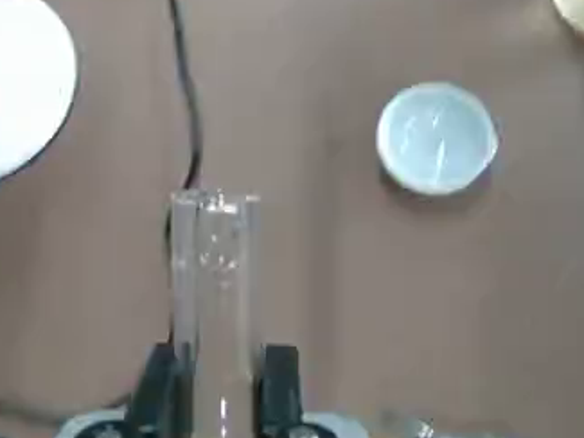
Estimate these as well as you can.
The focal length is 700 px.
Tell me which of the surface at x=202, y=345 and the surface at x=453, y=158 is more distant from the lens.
the surface at x=453, y=158
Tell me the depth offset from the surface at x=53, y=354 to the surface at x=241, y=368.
-26.8 cm
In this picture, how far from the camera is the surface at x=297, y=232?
42.4 cm
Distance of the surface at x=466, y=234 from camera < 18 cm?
no
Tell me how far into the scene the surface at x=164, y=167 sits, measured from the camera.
43.3 cm
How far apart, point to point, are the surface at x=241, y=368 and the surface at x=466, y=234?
30.1 cm
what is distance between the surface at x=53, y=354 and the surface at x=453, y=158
26.1 cm
